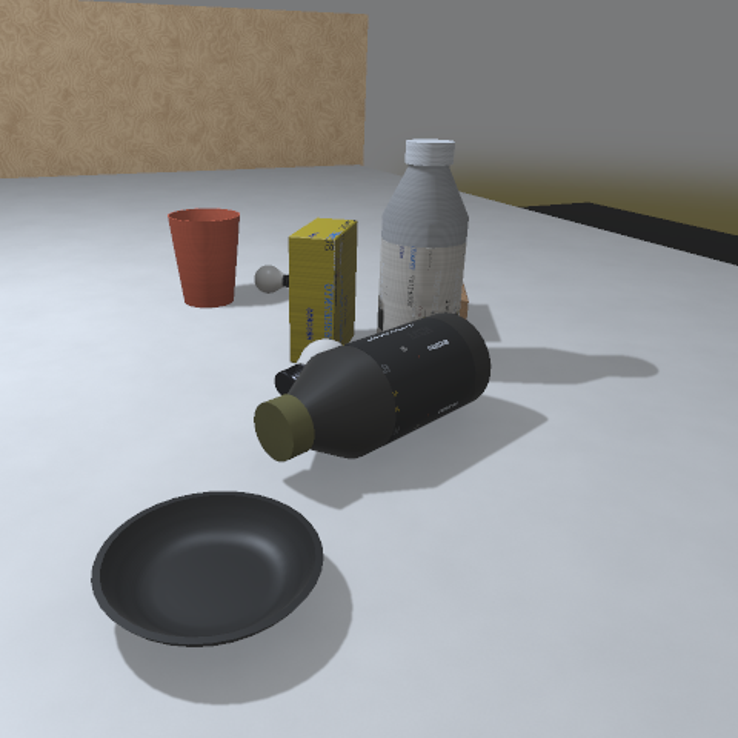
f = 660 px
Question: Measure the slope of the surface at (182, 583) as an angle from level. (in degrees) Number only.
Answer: 0

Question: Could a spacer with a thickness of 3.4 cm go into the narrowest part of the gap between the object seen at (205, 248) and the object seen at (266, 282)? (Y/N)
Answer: N

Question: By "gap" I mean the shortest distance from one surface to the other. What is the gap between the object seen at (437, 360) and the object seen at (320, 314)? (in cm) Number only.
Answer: 5.6

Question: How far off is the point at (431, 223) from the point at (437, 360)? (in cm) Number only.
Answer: 9.8

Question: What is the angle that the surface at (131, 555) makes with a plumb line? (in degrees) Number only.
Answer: 47

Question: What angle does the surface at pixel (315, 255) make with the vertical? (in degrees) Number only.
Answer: 0

